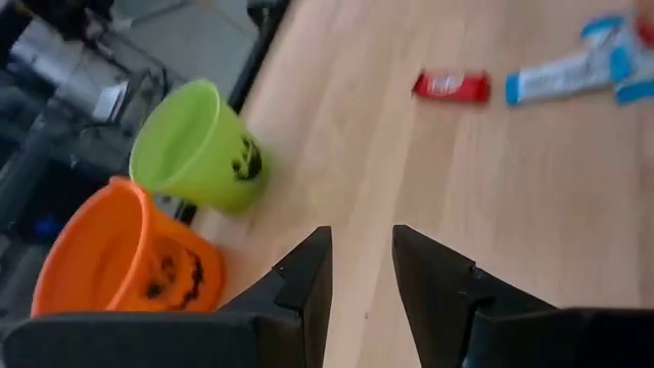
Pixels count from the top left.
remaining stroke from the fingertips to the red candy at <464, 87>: 265 millimetres
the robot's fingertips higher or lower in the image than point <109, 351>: higher
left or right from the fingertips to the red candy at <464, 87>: right
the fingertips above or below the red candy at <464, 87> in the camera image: below
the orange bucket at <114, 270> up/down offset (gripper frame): 173 millimetres down
